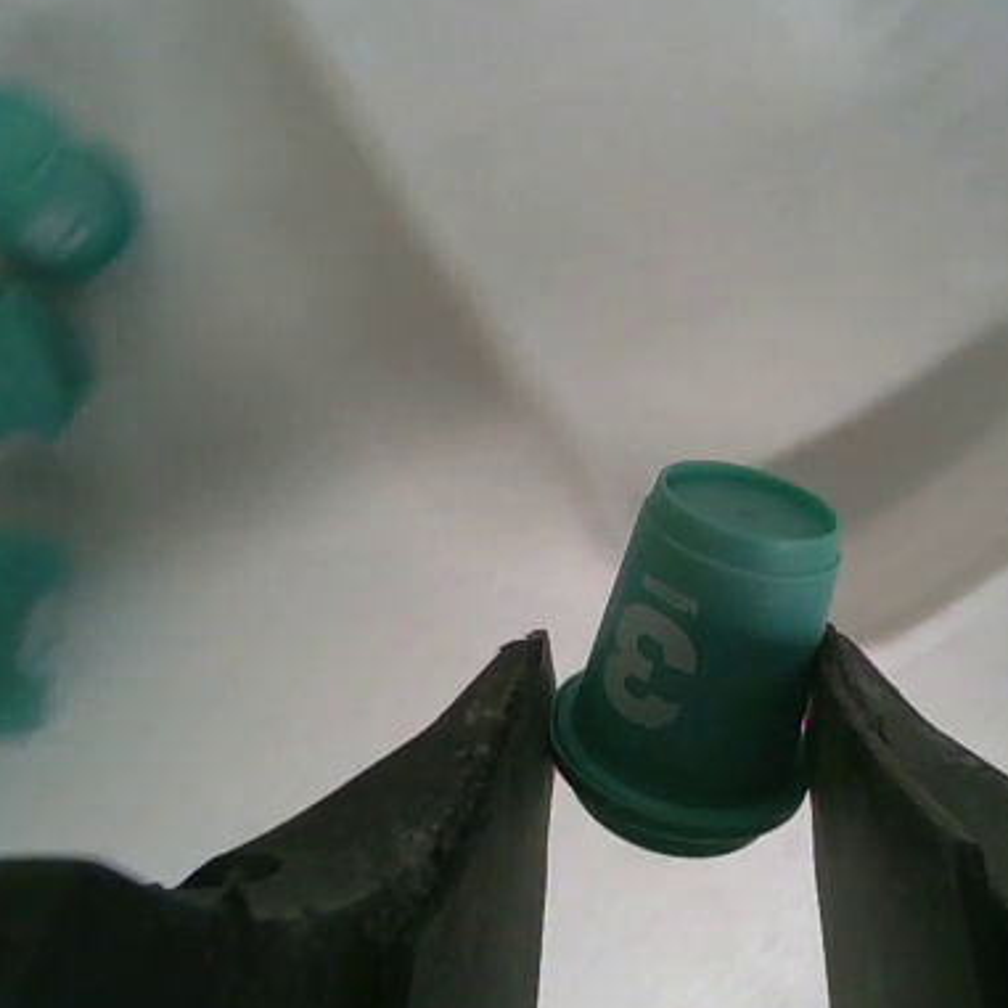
the teal tapered plastic coffee capsule at (x=681, y=744) width (real) ... 0.027 meters
the teal tapered plastic coffee capsule at (x=681, y=744) end-to-end length ... 0.050 meters
